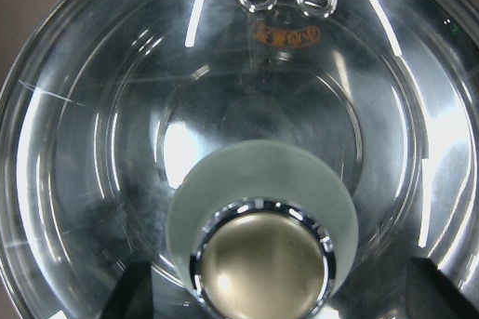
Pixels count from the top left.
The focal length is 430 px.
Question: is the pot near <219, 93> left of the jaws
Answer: Yep

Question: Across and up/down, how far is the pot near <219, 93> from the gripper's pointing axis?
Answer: 2.8 cm to the left and 5.8 cm up

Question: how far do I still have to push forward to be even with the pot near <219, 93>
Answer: 12.6 cm

